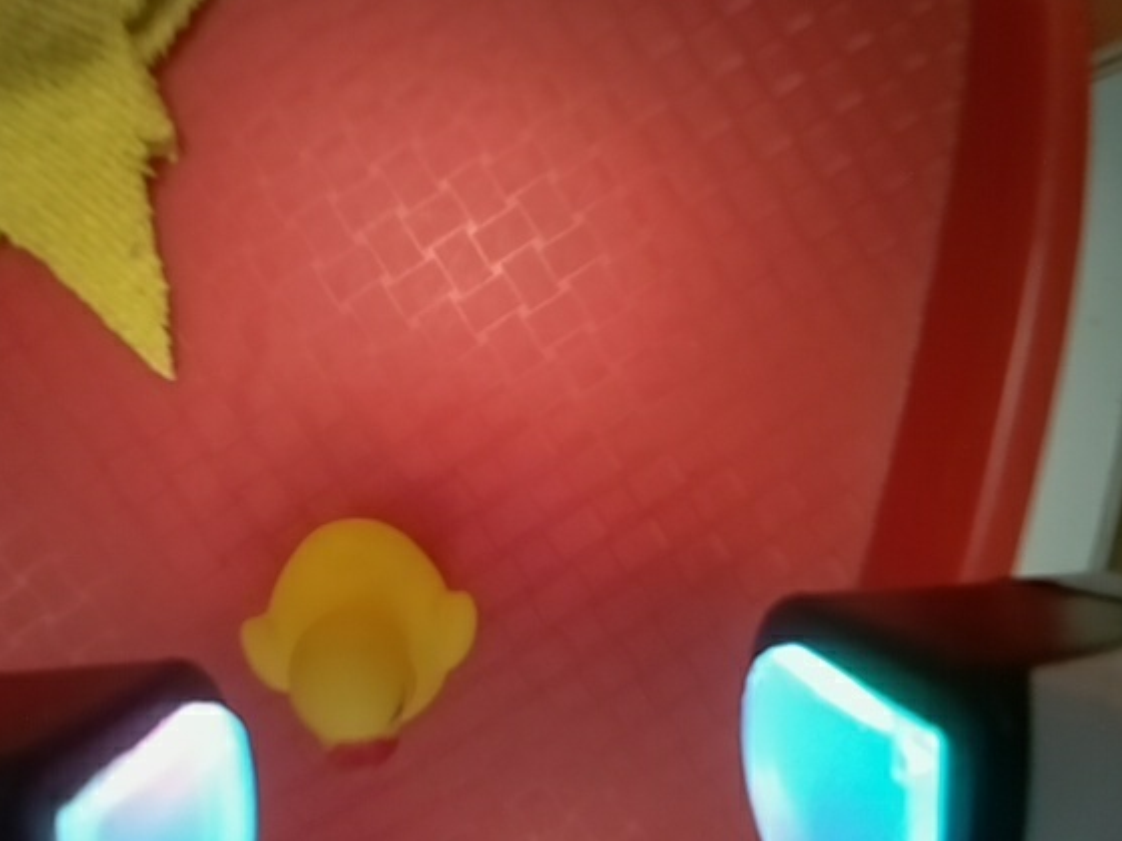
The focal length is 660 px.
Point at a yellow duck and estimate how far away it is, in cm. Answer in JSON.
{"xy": [363, 631], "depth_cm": 9.3}
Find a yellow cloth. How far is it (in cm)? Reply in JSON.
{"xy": [31, 125], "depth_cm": 9.4}
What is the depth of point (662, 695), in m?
0.121
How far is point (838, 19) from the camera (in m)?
0.111
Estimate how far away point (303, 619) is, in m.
0.096
